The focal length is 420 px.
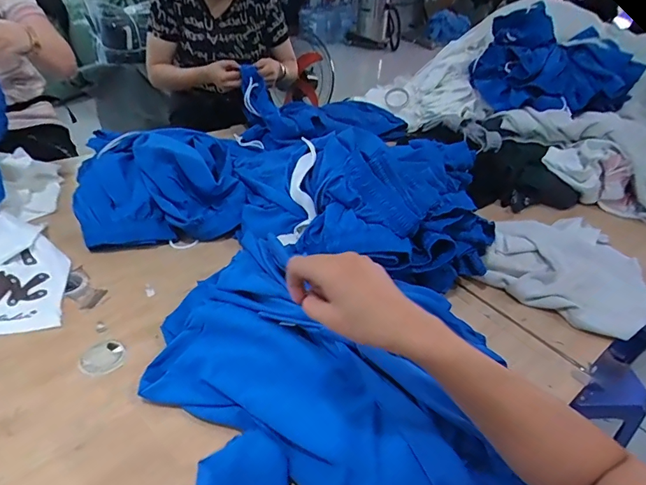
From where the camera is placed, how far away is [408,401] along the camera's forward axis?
1.460 feet

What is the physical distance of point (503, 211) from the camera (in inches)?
41.86

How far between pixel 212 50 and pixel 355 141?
0.665 metres

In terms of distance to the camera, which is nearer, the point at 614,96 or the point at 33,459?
the point at 33,459

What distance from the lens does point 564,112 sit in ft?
3.513

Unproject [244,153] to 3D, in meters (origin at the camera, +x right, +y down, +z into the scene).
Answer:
(-0.205, -0.232, 1.155)

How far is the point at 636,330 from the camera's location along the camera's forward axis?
0.725 metres

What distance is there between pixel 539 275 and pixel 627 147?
17.76 inches

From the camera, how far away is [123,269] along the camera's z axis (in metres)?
0.832

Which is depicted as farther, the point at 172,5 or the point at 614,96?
the point at 172,5

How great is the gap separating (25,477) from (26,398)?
121mm

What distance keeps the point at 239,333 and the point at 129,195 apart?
420mm

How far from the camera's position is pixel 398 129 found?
1.333 m

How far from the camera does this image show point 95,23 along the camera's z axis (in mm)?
2068

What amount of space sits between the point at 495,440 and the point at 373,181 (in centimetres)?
47.3

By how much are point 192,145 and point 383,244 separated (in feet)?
1.610

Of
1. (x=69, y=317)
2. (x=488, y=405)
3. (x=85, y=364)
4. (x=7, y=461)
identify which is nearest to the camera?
(x=488, y=405)

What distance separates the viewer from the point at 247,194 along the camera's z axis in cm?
92.9

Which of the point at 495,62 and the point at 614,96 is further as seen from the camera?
the point at 495,62

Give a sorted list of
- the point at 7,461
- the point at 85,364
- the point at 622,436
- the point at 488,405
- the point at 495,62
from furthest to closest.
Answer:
the point at 495,62 → the point at 622,436 → the point at 85,364 → the point at 7,461 → the point at 488,405

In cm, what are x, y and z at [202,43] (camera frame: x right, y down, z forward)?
(-34.7, -57.9, 130.6)

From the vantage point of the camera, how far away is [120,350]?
662 mm

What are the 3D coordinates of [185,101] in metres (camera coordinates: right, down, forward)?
(-0.447, -0.459, 1.455)
